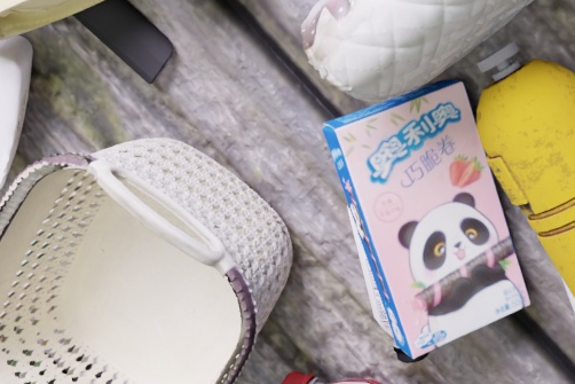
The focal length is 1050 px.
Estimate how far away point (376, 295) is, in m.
0.673
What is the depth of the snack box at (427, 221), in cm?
65.2
